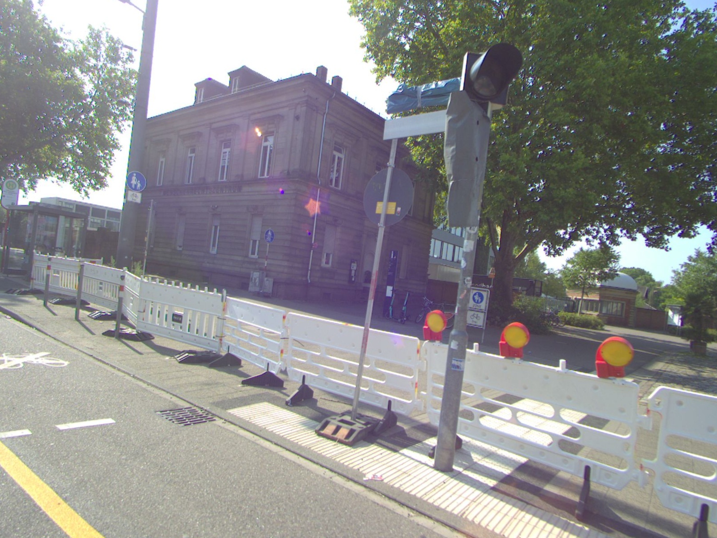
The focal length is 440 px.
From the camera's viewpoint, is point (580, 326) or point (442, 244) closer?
point (580, 326)

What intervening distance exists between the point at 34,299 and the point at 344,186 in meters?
15.0

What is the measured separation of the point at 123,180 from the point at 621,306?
45369mm

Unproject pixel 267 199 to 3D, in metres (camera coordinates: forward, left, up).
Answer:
(21.22, 4.40, 3.24)

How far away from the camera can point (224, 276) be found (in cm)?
2276

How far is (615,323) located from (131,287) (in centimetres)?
4388

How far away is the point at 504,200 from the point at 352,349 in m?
12.4

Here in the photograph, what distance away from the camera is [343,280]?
2317 cm

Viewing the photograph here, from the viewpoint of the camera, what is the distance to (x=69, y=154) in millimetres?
31920

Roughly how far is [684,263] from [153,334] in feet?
157

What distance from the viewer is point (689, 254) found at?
41609 mm

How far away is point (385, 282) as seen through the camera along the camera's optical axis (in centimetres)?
2623

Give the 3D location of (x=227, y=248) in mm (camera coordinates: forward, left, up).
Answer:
(22849, 6860, 1019)

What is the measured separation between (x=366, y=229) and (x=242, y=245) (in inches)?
262

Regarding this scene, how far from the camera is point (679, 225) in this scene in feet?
78.9

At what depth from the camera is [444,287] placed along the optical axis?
32809mm

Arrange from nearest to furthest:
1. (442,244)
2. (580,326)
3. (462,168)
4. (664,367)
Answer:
(462,168) → (664,367) → (580,326) → (442,244)

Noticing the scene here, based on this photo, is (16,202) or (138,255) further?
(138,255)

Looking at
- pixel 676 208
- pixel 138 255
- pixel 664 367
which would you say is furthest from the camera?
pixel 138 255

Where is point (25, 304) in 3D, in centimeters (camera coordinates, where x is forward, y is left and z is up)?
(969, 759, -78)

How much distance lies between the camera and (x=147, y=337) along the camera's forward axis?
7.95 m

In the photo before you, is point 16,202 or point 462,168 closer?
point 462,168

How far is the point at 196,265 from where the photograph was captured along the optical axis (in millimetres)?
24553
